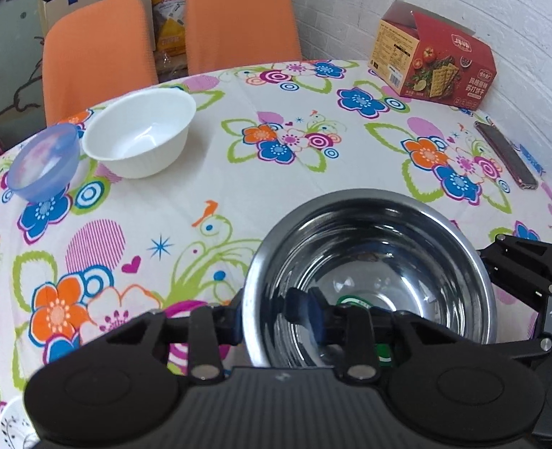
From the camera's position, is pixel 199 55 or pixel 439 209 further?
pixel 199 55

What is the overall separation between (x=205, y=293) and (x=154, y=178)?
12.3 cm

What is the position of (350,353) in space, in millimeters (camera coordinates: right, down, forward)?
(21, 37, 68)

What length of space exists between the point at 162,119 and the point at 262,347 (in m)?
0.253

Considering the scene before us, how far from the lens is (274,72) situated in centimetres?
36.7

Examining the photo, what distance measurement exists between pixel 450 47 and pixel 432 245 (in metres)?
0.377

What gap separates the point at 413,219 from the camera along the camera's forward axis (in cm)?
15.1

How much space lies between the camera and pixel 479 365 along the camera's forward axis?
0.161ft

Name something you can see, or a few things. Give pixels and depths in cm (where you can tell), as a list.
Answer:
- white bowl (141,131): 25.2 cm
- red cracker box (434,59): 30.5 cm
- steel bowl (377,271): 17.1 cm
- phone (506,154): 31.1 cm
- translucent blue bowl (44,163)

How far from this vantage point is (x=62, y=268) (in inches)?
6.63

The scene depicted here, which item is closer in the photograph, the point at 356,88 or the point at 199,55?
the point at 356,88

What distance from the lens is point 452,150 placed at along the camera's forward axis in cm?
30.0

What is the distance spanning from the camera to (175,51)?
0.854m

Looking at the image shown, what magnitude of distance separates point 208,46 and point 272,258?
2.500ft

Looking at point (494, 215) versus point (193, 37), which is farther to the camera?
point (193, 37)

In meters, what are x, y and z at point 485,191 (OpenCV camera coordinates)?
(0.267, -0.044, 0.261)

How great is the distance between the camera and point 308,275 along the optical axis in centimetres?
16.0

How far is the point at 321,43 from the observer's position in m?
0.819
